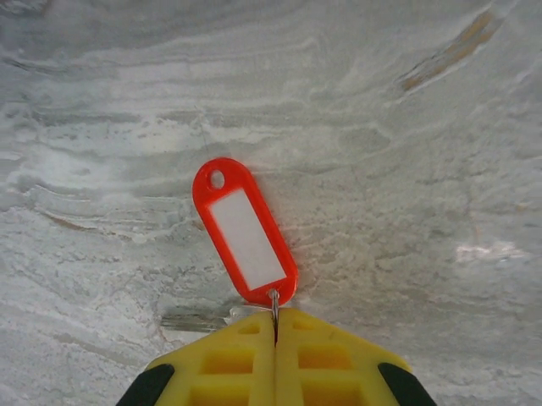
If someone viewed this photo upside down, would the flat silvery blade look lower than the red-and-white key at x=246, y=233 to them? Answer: no
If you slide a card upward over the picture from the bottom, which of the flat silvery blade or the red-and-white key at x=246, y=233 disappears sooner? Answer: the flat silvery blade
